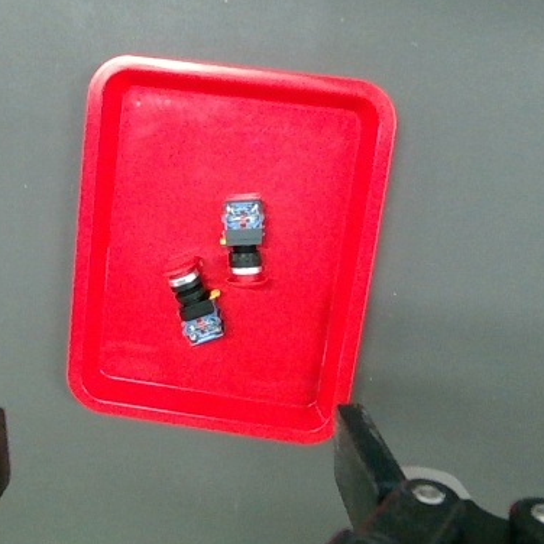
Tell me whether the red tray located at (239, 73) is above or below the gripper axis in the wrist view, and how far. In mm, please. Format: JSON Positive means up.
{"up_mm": 169}
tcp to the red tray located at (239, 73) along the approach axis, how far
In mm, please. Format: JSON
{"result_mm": 333}
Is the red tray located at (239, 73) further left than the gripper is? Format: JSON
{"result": false}
